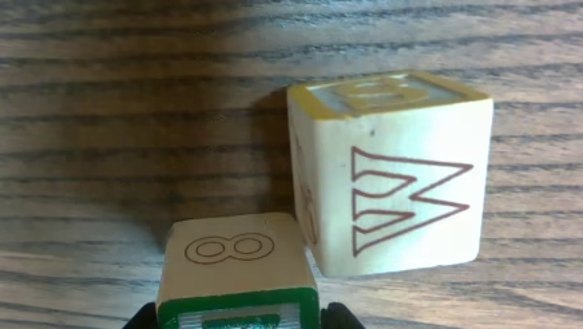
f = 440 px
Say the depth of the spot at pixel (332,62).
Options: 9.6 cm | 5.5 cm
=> 9.6 cm
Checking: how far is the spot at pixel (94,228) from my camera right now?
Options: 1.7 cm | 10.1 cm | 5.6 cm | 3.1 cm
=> 10.1 cm
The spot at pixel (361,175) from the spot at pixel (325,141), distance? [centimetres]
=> 0.9 cm
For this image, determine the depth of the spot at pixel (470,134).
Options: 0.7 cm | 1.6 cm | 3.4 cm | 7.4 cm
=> 7.4 cm
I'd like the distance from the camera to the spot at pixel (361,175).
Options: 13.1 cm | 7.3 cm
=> 7.3 cm
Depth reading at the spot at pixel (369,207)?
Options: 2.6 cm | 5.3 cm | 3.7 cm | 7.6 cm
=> 7.6 cm
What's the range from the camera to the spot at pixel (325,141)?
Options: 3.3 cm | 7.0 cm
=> 7.0 cm
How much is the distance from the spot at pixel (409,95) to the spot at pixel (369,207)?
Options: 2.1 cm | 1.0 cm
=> 2.1 cm
